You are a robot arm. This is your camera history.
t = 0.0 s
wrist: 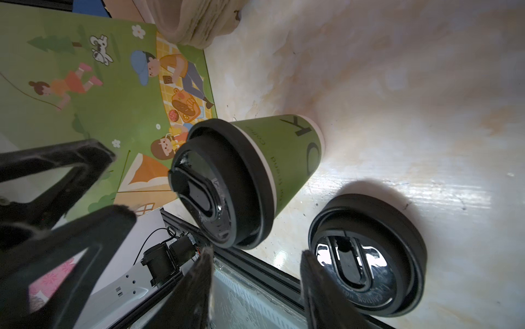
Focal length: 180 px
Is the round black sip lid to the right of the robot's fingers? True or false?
false
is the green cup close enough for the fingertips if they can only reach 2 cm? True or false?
false
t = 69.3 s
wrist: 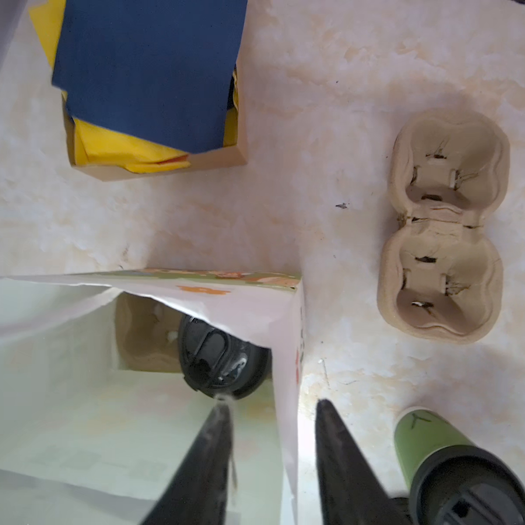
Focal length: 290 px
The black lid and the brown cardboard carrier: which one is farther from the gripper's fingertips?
the brown cardboard carrier
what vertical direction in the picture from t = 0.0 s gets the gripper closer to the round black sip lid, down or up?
up
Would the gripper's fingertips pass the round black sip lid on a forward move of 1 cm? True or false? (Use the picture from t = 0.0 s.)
false
